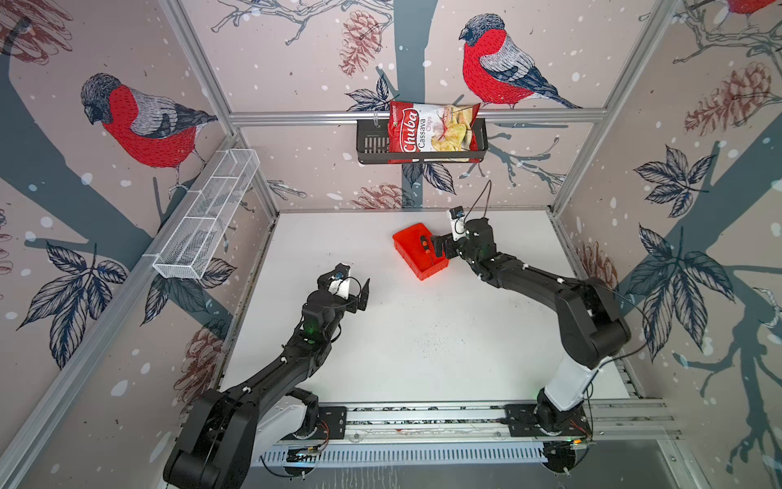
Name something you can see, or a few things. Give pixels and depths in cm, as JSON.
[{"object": "red cassava chips bag", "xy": [414, 127], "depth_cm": 89.1}]
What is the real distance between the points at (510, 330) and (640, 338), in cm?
35.6
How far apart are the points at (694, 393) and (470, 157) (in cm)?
79.8
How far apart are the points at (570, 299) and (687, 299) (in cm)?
45.3
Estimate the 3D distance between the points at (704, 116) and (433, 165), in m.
0.725
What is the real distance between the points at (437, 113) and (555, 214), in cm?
73.9
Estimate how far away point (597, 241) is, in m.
1.024
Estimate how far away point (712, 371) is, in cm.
65.3
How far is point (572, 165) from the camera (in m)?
1.112
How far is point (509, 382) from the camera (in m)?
0.818
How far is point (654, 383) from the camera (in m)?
0.812
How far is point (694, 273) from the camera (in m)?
0.680
